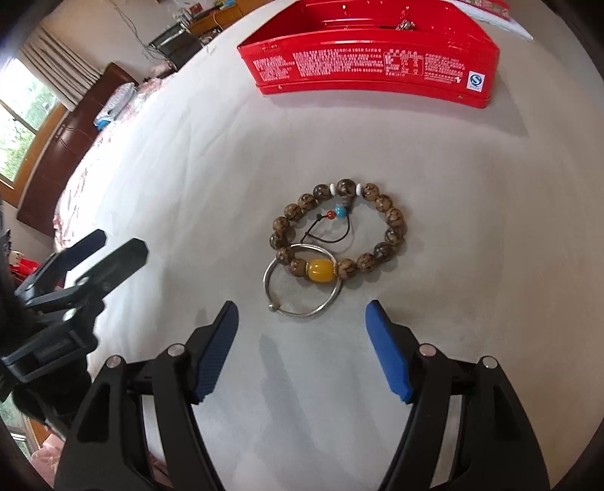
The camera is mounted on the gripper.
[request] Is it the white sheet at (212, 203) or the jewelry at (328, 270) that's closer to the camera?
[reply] the jewelry
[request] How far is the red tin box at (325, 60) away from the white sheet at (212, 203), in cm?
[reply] 16.6 cm
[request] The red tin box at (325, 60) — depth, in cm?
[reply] 15.8 cm
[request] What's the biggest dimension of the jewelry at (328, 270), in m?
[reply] 0.097 m
